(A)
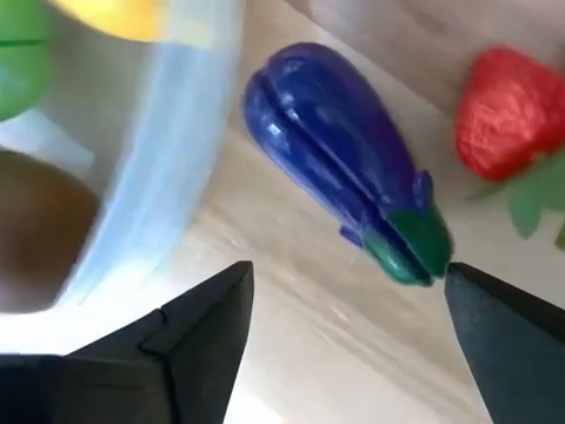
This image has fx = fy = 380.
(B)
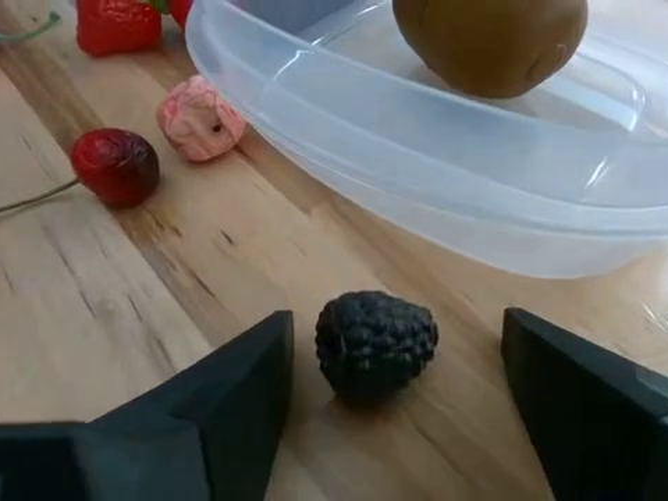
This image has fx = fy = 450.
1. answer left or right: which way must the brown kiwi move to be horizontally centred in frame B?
Left
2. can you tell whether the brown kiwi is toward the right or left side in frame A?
Left
